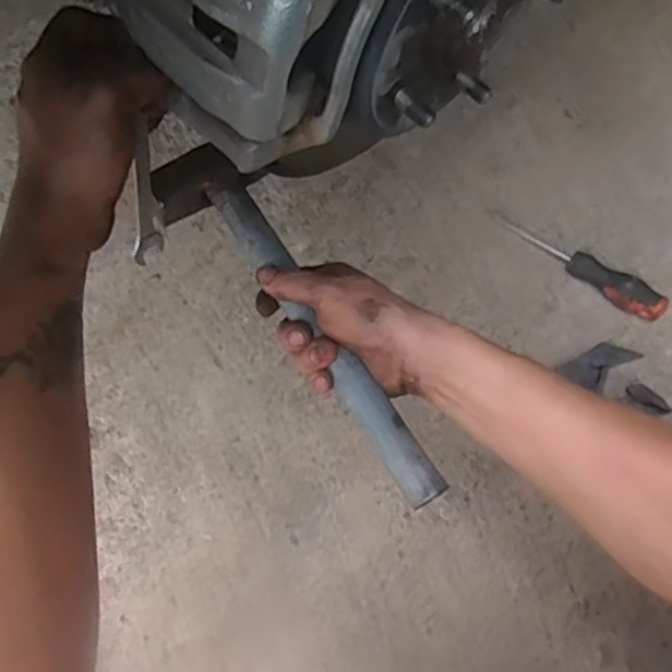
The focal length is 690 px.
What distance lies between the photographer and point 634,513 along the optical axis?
0.391 metres

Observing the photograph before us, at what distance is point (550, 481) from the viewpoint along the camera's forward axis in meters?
0.412

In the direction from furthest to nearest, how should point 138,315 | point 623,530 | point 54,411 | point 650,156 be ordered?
point 650,156
point 138,315
point 623,530
point 54,411

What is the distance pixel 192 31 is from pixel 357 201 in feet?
1.439

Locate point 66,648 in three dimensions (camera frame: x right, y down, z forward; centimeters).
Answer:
(-8.6, 9.9, 21.7)

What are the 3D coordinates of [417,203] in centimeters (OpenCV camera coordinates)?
(8.7, -14.3, 75.3)

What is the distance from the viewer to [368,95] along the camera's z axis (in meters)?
0.367

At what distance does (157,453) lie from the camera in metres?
0.637

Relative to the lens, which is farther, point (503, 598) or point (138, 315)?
point (138, 315)

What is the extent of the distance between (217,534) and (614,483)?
1.150 ft

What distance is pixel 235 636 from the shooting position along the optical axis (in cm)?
58.0

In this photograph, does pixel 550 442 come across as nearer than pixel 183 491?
Yes

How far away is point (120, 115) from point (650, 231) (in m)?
0.603

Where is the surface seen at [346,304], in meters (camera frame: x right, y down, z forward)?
(0.006, -0.019, 0.436)

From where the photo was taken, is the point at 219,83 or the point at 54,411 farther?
the point at 219,83

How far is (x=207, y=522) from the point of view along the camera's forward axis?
61.3 cm

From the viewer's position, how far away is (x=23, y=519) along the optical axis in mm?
219

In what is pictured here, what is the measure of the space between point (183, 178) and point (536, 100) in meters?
0.481

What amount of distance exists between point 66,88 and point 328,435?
402 millimetres

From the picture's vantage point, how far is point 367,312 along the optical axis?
17.03 inches

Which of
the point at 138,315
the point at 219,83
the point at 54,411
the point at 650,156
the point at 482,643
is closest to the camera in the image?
the point at 54,411

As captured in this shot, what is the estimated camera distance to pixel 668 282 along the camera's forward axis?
734 mm

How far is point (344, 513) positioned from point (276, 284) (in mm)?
258
